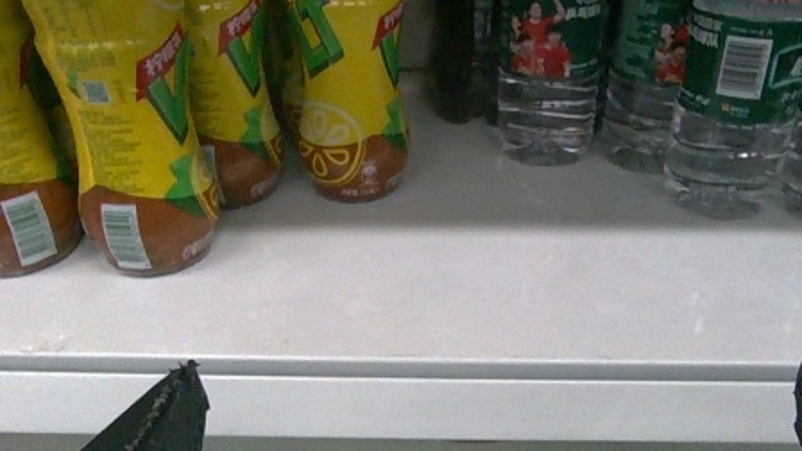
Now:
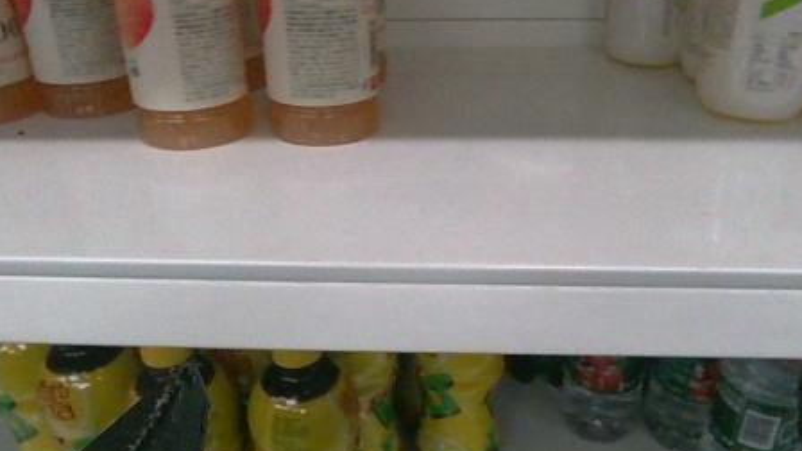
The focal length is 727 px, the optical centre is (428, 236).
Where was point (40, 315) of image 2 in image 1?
out of view
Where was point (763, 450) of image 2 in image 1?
[748, 100]
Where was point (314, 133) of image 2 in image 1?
out of view
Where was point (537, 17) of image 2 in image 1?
out of view
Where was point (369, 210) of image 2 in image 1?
out of view
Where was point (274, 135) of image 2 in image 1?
out of view
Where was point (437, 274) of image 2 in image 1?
out of view
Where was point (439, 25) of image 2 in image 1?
out of view
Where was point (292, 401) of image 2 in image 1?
out of view
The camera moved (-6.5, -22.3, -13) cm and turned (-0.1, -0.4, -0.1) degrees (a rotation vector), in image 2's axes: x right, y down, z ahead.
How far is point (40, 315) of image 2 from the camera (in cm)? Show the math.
Same point in image 1: out of view, so can't triangulate
Depth ≈ 29.1 cm
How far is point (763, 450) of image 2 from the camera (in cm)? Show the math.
Same point in image 1: (748, 100)
Lens distortion: small
Corrected for the turn = (748, 100) rotated by (0.1, 0.4, 0.1) degrees = (754, 99)
Disparity in y = 99 − 450 = -351 px
Pixels from centre = 99 − 236 = -137 px
Depth = (focal length × move down − pixels from centre × move ahead) / disparity = (727 × (-22.3) − (-137) × (-13)) / (-351) = (-16212.1 − 1781) / (-351) = -17993.1 / (-351) = 51.3 cm
